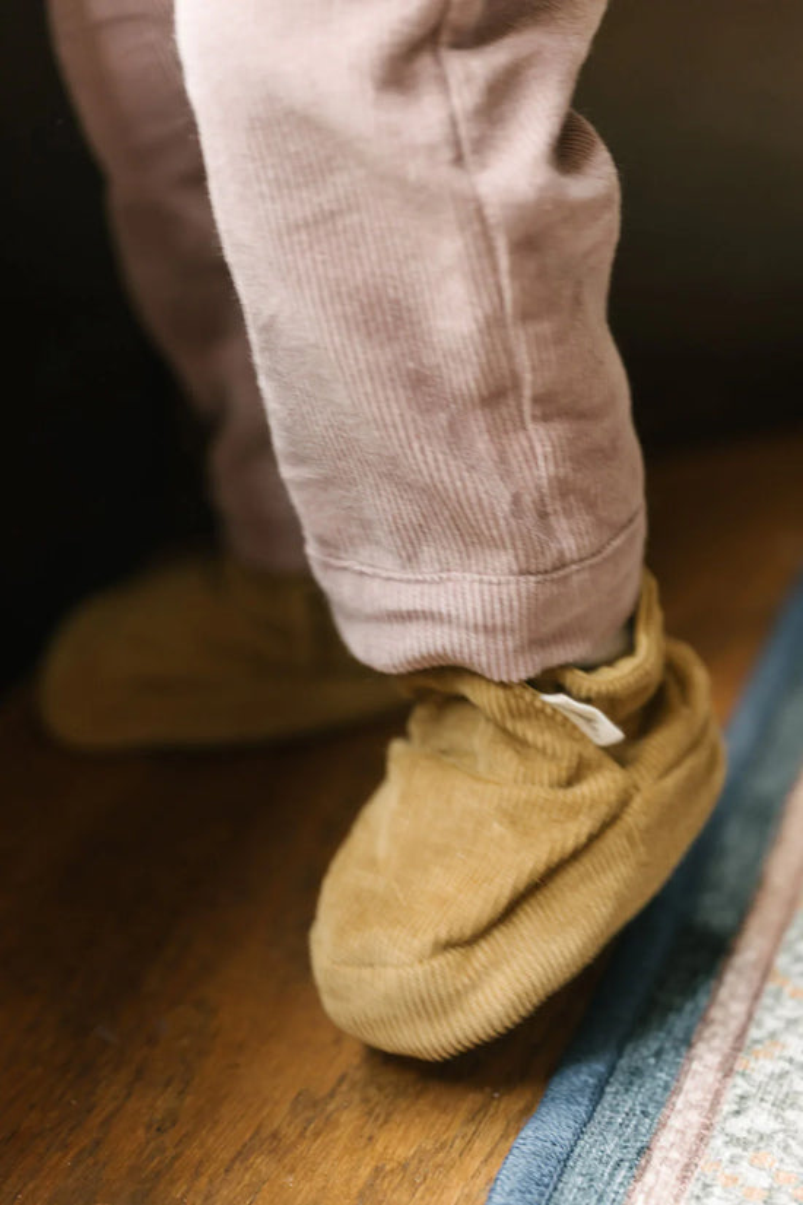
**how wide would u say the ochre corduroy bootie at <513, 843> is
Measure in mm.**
Roughly 69 mm.

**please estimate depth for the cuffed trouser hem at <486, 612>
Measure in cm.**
That's 42.0 cm.

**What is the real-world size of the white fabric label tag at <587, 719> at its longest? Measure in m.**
Roughly 0.022 m.

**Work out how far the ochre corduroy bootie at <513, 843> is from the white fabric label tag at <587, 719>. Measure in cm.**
Around 3.4 cm, point to point.

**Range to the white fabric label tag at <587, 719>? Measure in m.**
I'd estimate 0.437 m.

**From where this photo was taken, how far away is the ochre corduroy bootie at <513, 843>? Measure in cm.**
The depth is 43.2 cm.

